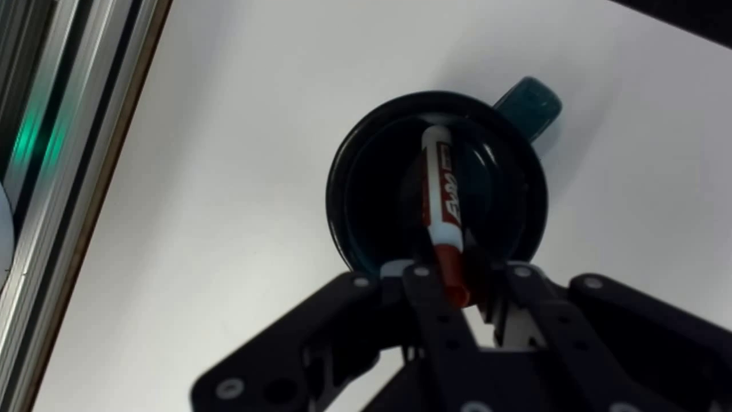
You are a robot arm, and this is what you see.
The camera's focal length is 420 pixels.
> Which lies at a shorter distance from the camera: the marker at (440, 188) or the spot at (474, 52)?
The marker at (440, 188)
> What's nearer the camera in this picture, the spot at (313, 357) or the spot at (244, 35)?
The spot at (313, 357)
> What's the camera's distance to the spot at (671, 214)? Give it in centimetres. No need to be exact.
~27 cm
